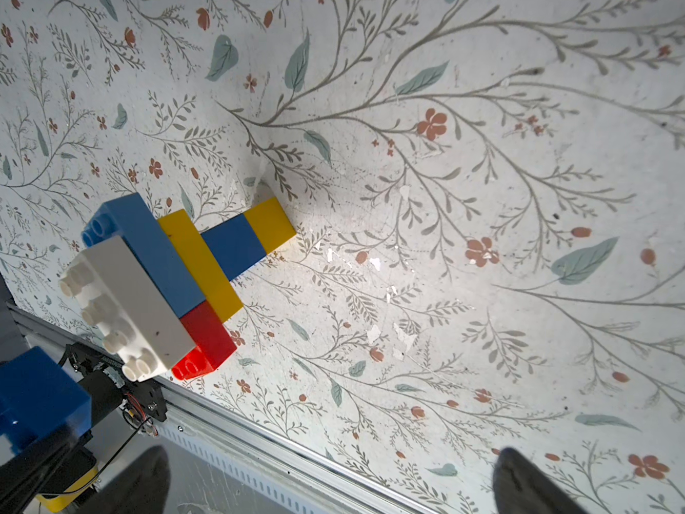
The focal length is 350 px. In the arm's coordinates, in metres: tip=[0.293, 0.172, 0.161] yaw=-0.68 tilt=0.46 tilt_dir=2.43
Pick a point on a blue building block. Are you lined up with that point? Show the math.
Blue building block: pixel (33, 400)
Where the gripper would land: (444, 254)
Error right in the picture ≈ -0.099 m
Error up in the picture ≈ 0.001 m
Picture right, in the arm's axes = (cos(yaw), sin(yaw)) = (cos(-0.68), sin(-0.68)) = (0.778, -0.629)
Picture up, in the arm's axes = (-sin(yaw), cos(yaw)) = (0.629, 0.778)
Move = error right * picture right + error up * picture up = -0.099 * (0.778, -0.629) + 0.001 * (0.629, 0.778) = (-0.076, 0.063) m
Goal = tip + move = (0.293, 0.172) + (-0.076, 0.063) = (0.217, 0.235) m
Distance to move = sqrt((-0.076)^2 + 0.063^2) = 0.099 m
Lined up (within 0.02 m)? 0.099 >= 0.02, so no
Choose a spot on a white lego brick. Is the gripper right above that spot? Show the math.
White lego brick: pixel (111, 287)
Where the gripper would land: (444, 254)
Error right in the picture ≈ -0.125 m
Error up in the picture ≈ 0.011 m (measured in the arm's xy plane; from this camera angle, the point appears below the landing spot)
Picture right, in the arm's axes = (cos(yaw), sin(yaw)) = (cos(-0.68), sin(-0.68)) = (0.778, -0.629)
Picture up, in the arm's axes = (-sin(yaw), cos(yaw)) = (0.629, 0.778)
Move = error right * picture right + error up * picture up = -0.125 * (0.778, -0.629) + 0.011 * (0.629, 0.778) = (-0.090, 0.087) m
Goal = tip + move = (0.293, 0.172) + (-0.090, 0.087) = (0.203, 0.259) m
Distance to move = sqrt((-0.090)^2 + 0.087^2) = 0.125 m
Lined up (within 0.02 m)? 0.125 >= 0.02, so no
